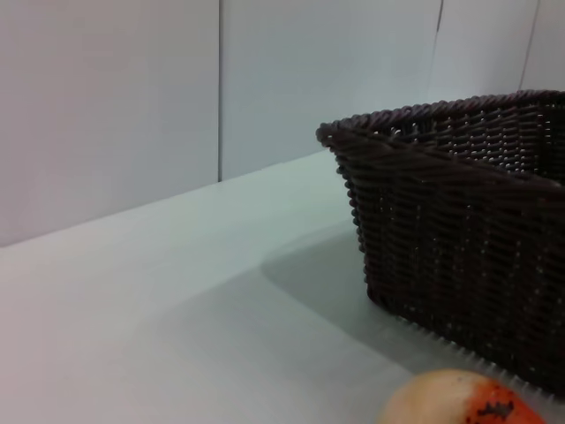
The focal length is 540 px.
is the surface at (154,50) closer than 63 cm to the camera
(a) Yes
(b) No
Answer: a
At what distance from the camera does the surface at (307,325) appear?
(a) 65.5 cm
(b) 16.3 cm
(c) 32.7 cm
(d) 131.4 cm
Answer: c
Distance between the surface at (70,193) and the surface at (540,215) please
(a) 32.7 cm
(b) 11.8 cm
(c) 7.1 cm
(d) 19.7 cm
Answer: a
Can you measure the surface at (154,50) to the surface at (516,228)?
(a) 253.5 cm
(b) 61.2 cm
(c) 124.6 cm
(d) 30.1 cm
Answer: d
Which has the larger depth value, the surface at (176,376) or the surface at (516,228)?
(a) the surface at (176,376)
(b) the surface at (516,228)
Answer: a
